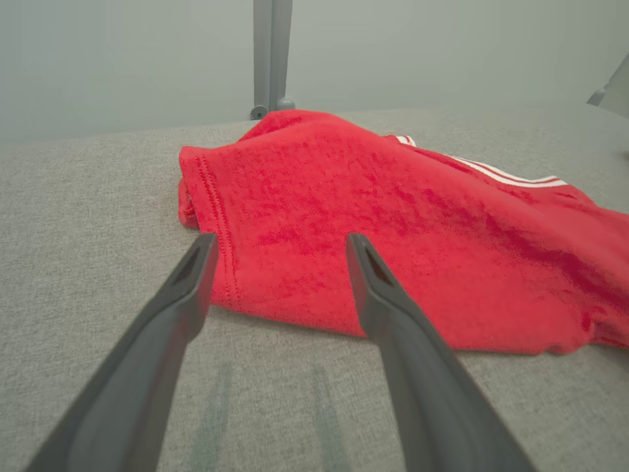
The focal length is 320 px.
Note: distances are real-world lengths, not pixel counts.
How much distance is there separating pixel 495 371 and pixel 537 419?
1.11 inches

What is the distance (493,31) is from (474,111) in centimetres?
43.4

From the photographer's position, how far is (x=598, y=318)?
0.640 feet

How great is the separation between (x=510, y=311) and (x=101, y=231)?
0.871ft

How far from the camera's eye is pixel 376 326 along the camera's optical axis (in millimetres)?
86

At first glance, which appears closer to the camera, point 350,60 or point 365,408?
point 365,408

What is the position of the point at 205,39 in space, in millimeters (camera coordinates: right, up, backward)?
(-186, 339, -515)

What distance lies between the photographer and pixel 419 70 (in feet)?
2.40

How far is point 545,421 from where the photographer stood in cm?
17.7

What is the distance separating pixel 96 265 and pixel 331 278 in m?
0.15

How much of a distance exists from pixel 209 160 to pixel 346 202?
0.302 feet

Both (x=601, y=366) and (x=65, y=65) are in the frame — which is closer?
(x=601, y=366)

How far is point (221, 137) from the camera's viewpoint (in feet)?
1.06

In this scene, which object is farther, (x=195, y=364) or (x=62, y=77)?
(x=62, y=77)

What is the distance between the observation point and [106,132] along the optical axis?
56.3 centimetres

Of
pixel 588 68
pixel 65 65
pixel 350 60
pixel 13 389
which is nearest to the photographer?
pixel 13 389

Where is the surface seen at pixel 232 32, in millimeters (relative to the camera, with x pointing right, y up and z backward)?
(-140, 354, -525)

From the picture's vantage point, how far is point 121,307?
17.5cm

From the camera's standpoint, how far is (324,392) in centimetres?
16.6

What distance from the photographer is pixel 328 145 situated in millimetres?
211

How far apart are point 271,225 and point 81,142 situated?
25.5 cm

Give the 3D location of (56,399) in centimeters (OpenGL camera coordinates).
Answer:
(-12.6, -8.1, -14.0)

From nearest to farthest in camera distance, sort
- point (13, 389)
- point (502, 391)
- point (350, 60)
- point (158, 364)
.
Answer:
1. point (158, 364)
2. point (13, 389)
3. point (502, 391)
4. point (350, 60)
